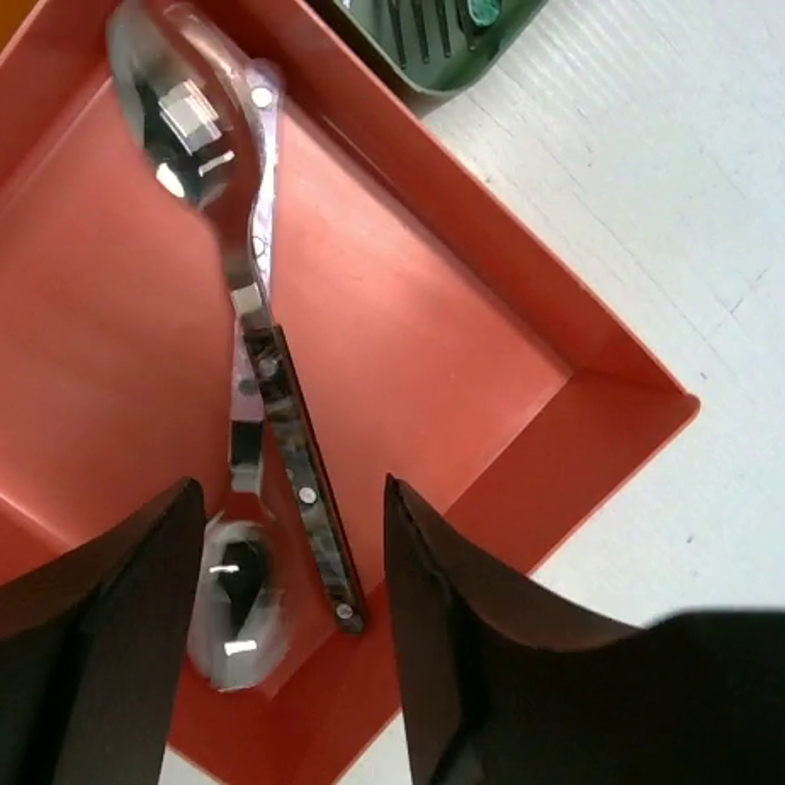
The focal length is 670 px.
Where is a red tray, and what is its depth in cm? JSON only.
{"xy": [4, 372], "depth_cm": 22.8}
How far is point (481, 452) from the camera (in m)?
0.253
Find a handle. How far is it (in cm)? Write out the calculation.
Location: (269, 349)
Edge pixels: (260, 327), (355, 633)
Apparent size = √((355 − 260)² + (633 − 327)²) = 320 px
Actual size ≈ 11.5 cm
Distance = focal length × actual size ÷ apparent size = 670 × 11.5 ÷ 320 = 24.1 cm
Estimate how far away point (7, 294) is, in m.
0.222
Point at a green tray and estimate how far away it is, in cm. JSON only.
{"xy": [418, 92], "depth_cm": 18.1}
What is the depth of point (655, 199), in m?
0.240
